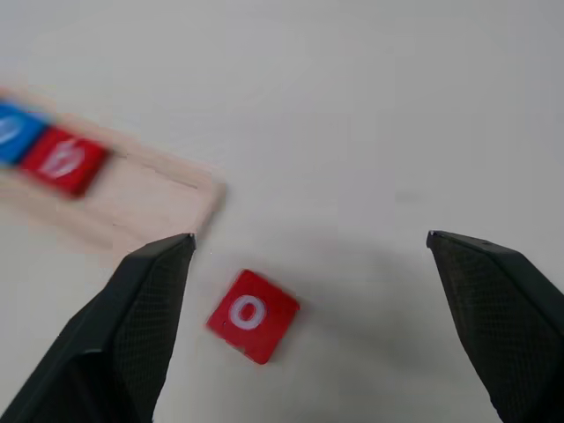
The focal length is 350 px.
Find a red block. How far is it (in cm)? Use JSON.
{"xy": [253, 317], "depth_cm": 15.4}
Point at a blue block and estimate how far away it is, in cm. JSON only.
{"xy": [22, 127], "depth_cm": 18.5}
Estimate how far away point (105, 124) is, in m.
0.198
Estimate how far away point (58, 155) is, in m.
0.181
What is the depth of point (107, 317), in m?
0.061
